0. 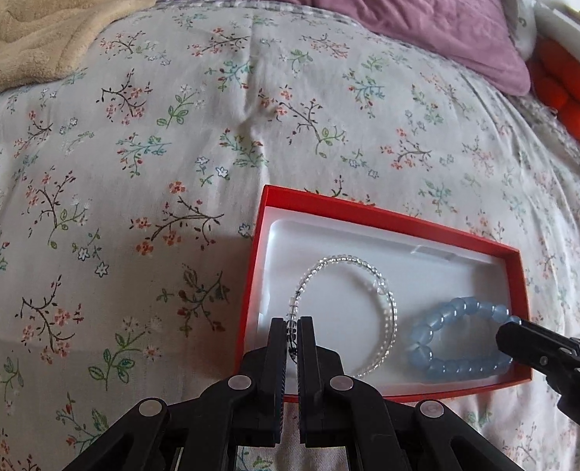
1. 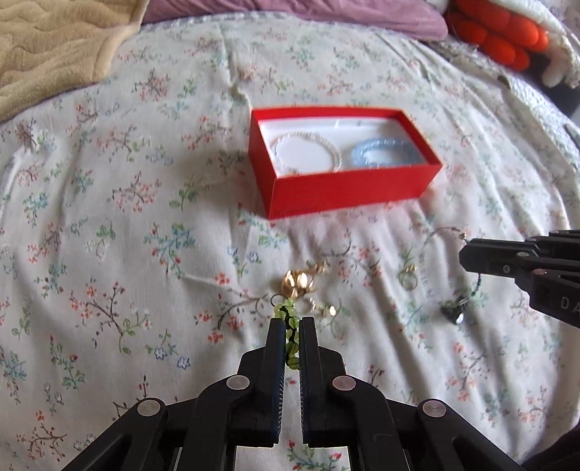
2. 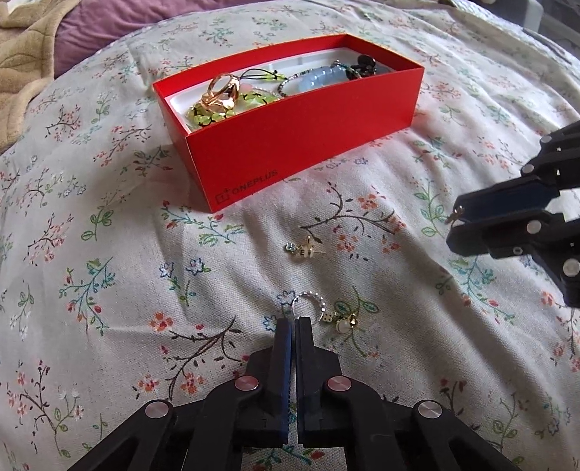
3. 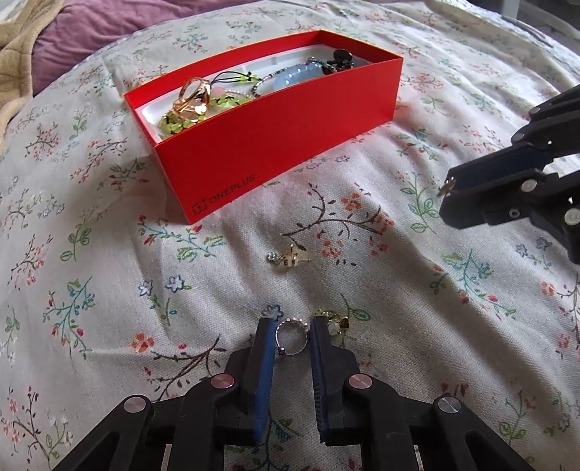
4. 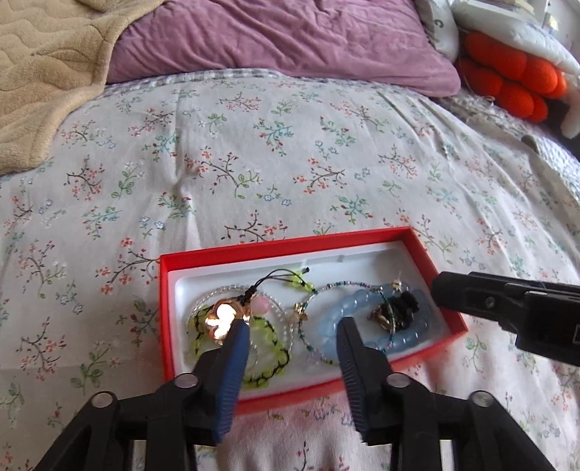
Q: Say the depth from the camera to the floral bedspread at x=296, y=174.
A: 30 centimeters.
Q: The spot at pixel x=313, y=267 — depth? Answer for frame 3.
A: 13 centimeters.
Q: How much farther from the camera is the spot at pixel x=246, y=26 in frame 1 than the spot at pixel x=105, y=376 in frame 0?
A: 29 centimeters.
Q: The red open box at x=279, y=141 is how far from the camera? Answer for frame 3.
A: 16 centimeters.
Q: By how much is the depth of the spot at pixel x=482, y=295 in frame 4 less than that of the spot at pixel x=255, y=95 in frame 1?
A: 24 centimeters.
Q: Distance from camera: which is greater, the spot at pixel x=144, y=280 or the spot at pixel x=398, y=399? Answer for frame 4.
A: The spot at pixel x=144, y=280.
